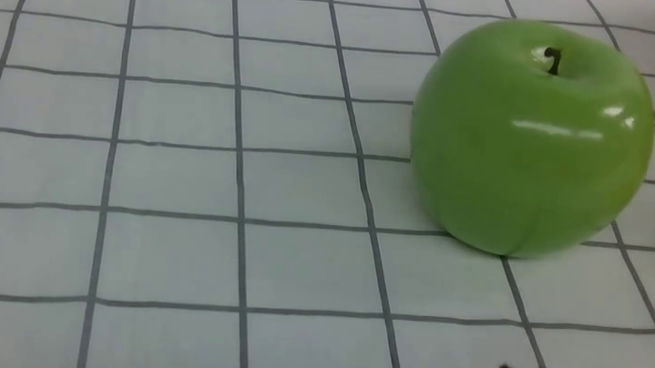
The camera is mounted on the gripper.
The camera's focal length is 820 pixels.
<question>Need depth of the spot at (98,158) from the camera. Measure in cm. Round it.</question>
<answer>30cm</answer>
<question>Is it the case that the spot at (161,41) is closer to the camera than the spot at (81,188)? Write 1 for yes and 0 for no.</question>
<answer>0</answer>
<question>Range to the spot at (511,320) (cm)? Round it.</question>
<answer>28cm</answer>
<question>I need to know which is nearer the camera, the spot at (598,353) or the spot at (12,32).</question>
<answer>The spot at (598,353)</answer>
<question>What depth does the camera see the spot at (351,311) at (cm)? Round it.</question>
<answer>27cm</answer>
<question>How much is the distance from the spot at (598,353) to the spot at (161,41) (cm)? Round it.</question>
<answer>22cm</answer>
